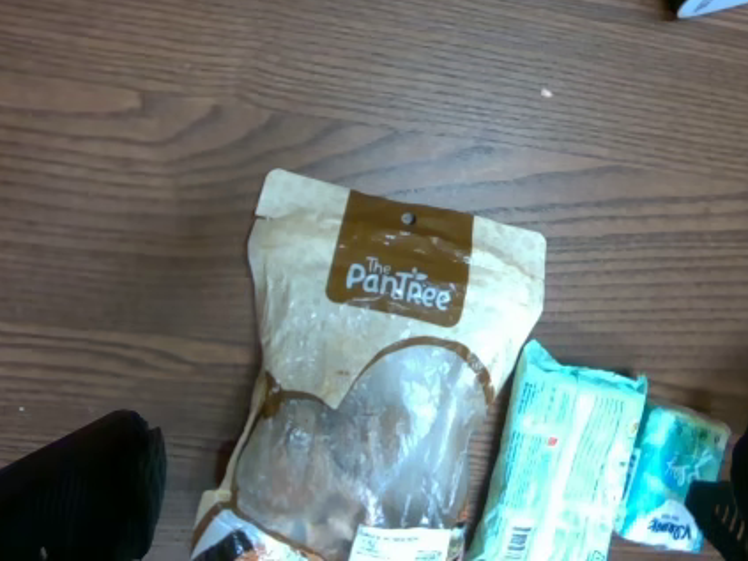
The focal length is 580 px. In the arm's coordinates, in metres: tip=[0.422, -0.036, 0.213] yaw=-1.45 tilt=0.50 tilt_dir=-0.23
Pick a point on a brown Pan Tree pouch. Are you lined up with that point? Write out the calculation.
Brown Pan Tree pouch: at (402, 285)
Going straight down, the gripper lands at: (359, 317)
Error right in the picture: about 0.022 m
Error up in the picture: about 0.015 m
Picture right, in the arm's axes = (cos(yaw), sin(yaw)) = (cos(-1.45), sin(-1.45)) = (0.121, -0.993)
Picture up, in the arm's axes = (-sin(yaw), cos(yaw)) = (0.993, 0.121)
Move = error right * picture right + error up * picture up = 0.022 * (0.121, -0.993) + 0.015 * (0.993, 0.121) = (0.018, -0.020) m
New position = tip + move = (0.422, -0.036) + (0.018, -0.020) = (0.440, -0.056) m
Distance to move = sqrt(0.018^2 + (-0.020)^2) = 0.027 m
Lined up (within 0.02 m)? 0.027 >= 0.02, so no
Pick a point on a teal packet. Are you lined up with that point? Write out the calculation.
Teal packet: at (575, 413)
Going straight down, the gripper lands at: (359, 317)
Error right in the picture: about 0.115 m
Error up in the picture: about -0.052 m
Picture right, in the arm's axes = (cos(yaw), sin(yaw)) = (cos(-1.45), sin(-1.45)) = (0.121, -0.993)
Picture up, in the arm's axes = (-sin(yaw), cos(yaw)) = (0.993, 0.121)
Move = error right * picture right + error up * picture up = 0.115 * (0.121, -0.993) + (-0.052) * (0.993, 0.121) = (-0.038, -0.120) m
New position = tip + move = (0.422, -0.036) + (-0.038, -0.120) = (0.384, -0.156) m
Distance to move = sqrt((-0.038)^2 + (-0.120)^2) = 0.126 m
Lined up (within 0.02 m)? 0.126 >= 0.02, so no
